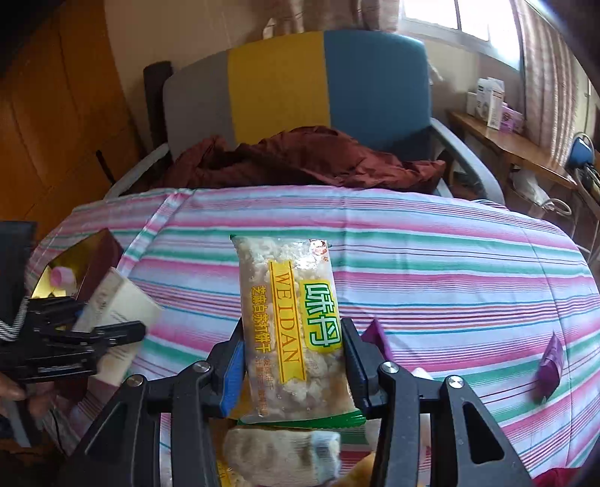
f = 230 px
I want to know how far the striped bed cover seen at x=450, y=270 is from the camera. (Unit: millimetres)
227 mm.
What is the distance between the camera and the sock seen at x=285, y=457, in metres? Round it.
0.10 m.
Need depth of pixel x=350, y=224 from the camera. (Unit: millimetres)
295 mm.
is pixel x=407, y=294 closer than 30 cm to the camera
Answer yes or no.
Yes.
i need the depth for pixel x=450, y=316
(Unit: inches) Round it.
8 in.
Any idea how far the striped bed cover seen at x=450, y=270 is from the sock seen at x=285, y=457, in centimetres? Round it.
25 cm.
